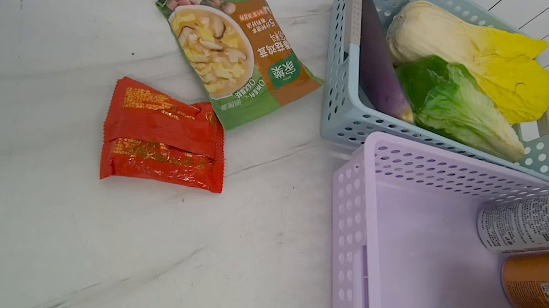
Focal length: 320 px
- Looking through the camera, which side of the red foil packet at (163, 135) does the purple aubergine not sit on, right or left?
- Left
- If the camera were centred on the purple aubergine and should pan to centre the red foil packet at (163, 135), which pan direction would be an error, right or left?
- Right
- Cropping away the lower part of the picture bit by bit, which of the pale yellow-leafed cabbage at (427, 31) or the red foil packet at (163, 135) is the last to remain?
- The pale yellow-leafed cabbage
